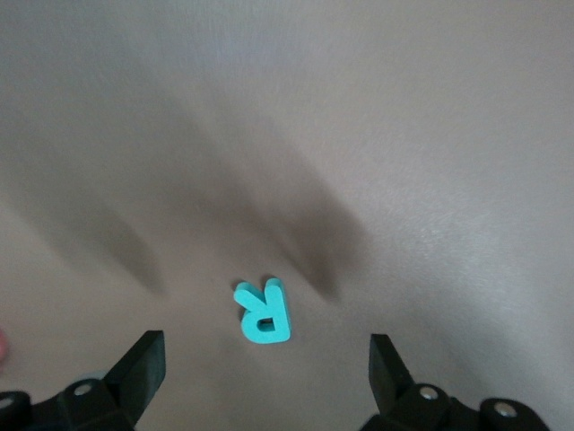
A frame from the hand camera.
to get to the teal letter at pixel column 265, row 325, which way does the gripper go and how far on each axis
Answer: 0.3 centimeters to the left, 0.2 centimeters up and 2.5 centimeters forward in the gripper frame.
